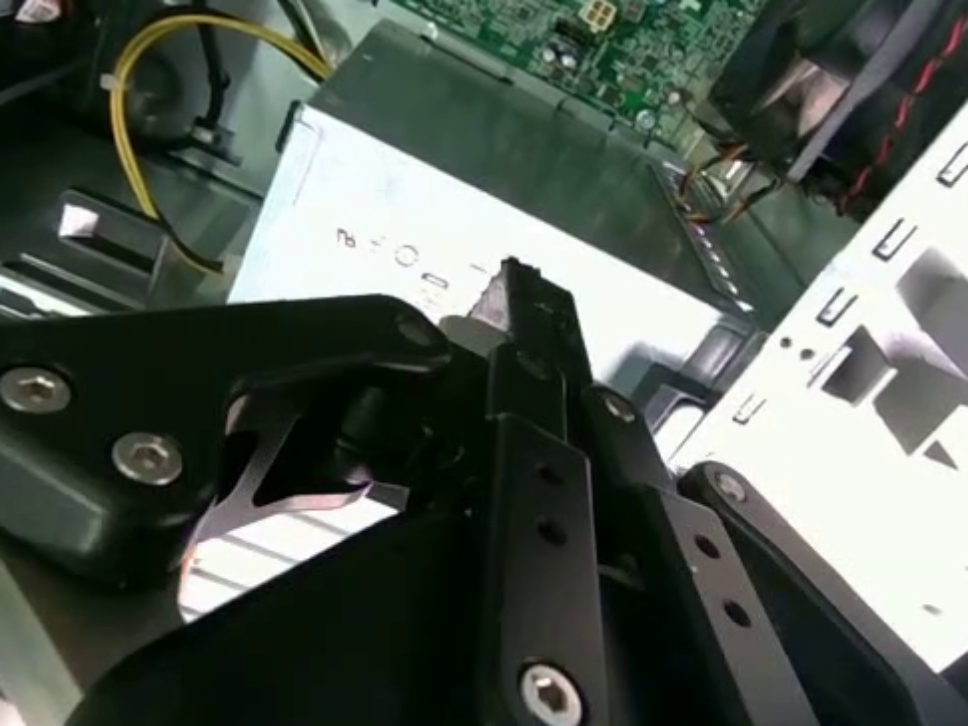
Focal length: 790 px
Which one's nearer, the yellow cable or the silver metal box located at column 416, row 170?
The silver metal box, by the look of it.
